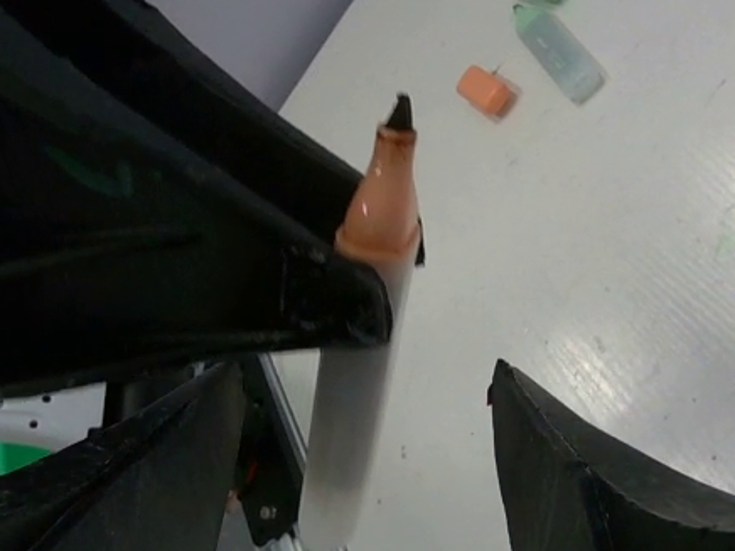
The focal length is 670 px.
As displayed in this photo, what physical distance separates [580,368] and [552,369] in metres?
0.019

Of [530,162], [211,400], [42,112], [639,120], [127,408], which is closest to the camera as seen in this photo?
[42,112]

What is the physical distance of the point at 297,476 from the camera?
1.718 ft

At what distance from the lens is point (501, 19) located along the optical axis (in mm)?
494

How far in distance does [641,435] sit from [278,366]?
0.333m

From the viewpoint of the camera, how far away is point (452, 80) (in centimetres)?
51.7

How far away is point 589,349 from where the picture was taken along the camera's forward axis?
0.378 metres

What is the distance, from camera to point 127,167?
0.111 m

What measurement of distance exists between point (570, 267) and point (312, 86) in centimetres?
36.3

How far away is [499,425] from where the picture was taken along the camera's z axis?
0.443ft

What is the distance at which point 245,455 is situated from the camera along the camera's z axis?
55.6 centimetres

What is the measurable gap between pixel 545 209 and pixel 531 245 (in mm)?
24

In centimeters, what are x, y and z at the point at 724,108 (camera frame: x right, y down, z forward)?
(19.4, -9.1, 35.5)

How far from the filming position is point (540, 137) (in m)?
0.442

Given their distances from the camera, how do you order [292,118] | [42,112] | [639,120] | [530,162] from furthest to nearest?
[292,118], [530,162], [639,120], [42,112]

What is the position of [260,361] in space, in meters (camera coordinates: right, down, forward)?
(-0.097, 0.078, 0.604)

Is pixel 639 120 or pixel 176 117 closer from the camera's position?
pixel 176 117

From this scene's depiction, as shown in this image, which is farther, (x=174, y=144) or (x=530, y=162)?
(x=530, y=162)

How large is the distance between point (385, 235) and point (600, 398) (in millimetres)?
289

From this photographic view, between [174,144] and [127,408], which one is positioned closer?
[174,144]

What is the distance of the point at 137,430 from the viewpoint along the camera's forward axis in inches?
4.09

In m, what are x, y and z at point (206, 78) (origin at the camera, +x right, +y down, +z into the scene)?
(-0.031, -0.039, 0.132)

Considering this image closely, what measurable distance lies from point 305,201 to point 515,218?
324mm
